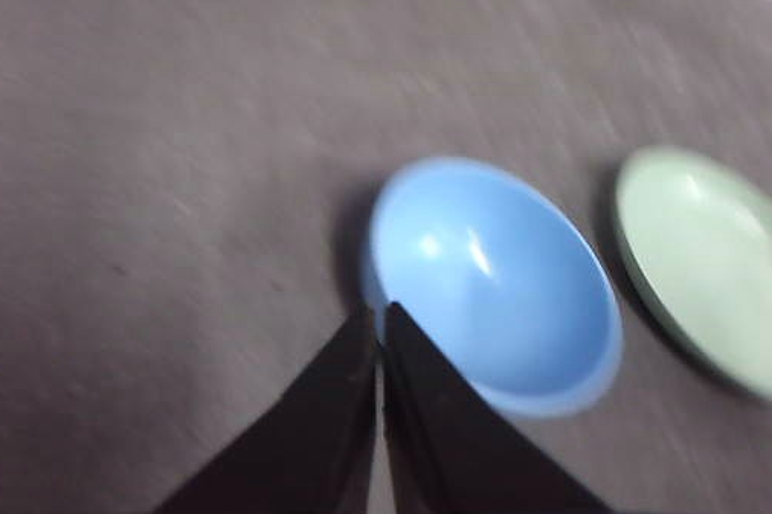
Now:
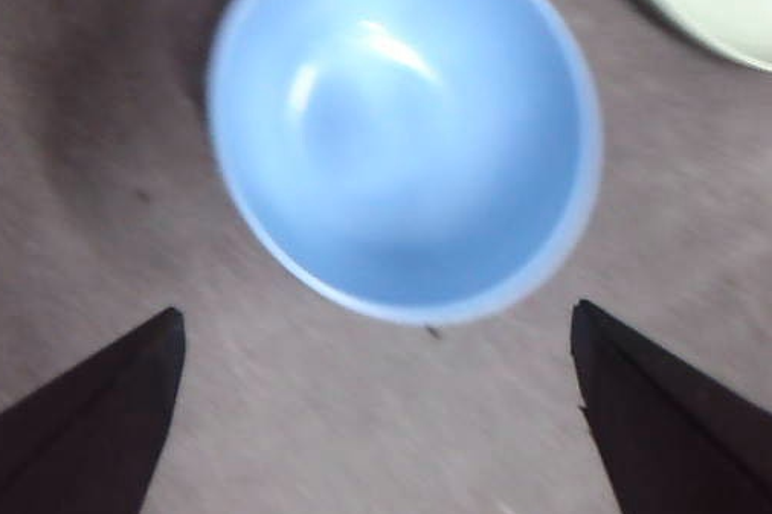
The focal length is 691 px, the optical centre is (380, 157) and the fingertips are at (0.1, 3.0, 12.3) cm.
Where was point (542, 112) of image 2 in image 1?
[578, 322]
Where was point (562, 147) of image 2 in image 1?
[591, 344]
